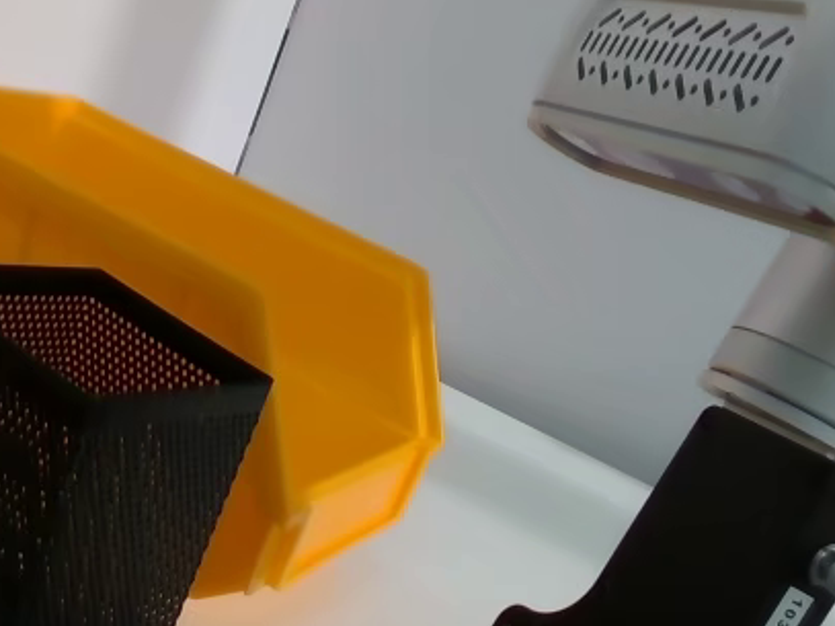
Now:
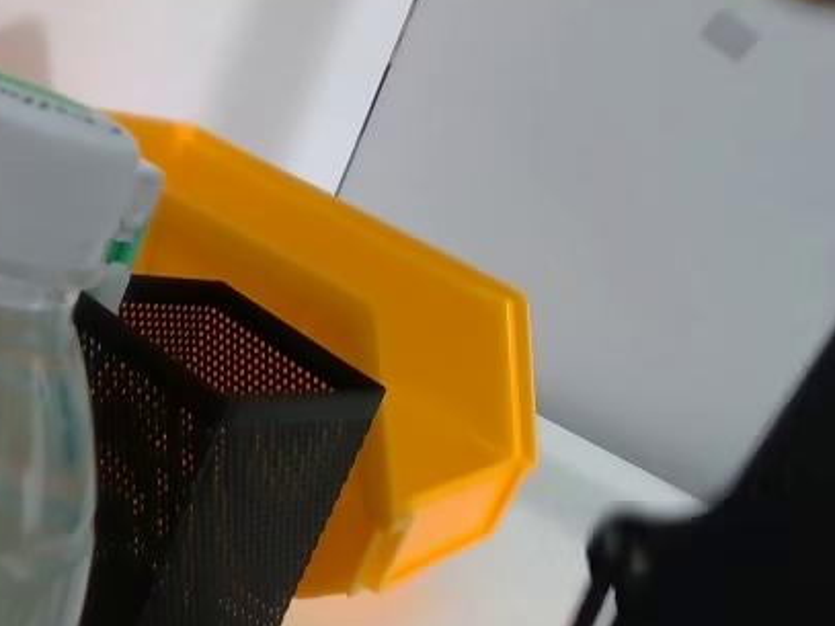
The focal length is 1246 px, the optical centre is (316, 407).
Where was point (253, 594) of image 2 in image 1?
[140, 602]
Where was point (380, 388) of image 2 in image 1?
[268, 379]
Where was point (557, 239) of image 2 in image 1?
[462, 208]
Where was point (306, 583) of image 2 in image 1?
[199, 585]
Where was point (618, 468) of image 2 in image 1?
[533, 439]
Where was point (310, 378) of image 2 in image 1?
[195, 370]
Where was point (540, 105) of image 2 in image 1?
[442, 72]
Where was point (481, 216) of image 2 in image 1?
[385, 187]
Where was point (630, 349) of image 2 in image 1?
[539, 319]
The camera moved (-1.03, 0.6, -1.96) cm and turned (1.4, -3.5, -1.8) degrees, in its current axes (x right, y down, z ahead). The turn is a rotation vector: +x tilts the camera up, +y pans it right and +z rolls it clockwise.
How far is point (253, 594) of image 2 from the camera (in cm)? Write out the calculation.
Same point in image 1: (140, 602)
Lens distortion: small
With the camera's turn undone = (140, 602) rotated by (-1.4, 3.5, 1.8) degrees = (210, 627)
Shift in x = 210 − 253 = -43 px
Pixels from centre = 210 − 316 = -106 px
Depth = (focal length × move right − pixels from centre × move ahead) ÷ shift = (1246 × (-1.03) − (-106) × (-1.96)) ÷ (-43) = (-1283.38 − 207.76) ÷ (-43) = -1491.14 ÷ (-43) = 34.7 cm
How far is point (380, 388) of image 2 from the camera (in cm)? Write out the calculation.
Same point in image 1: (268, 379)
Lens distortion: small
With the camera's turn undone = (268, 379) rotated by (-1.4, 3.5, 1.8) degrees = (345, 409)
Shift in x = 345 − 380 = -35 px
Pixels from centre = 345 − 316 = 29 px
Depth = (focal length × move right − pixels from centre × move ahead) ÷ shift = (1246 × (-1.03) − 29 × (-1.96)) ÷ (-35) = (-1283.38 − (-56.84)) ÷ (-35) = -1226.54 ÷ (-35) = 35.0 cm
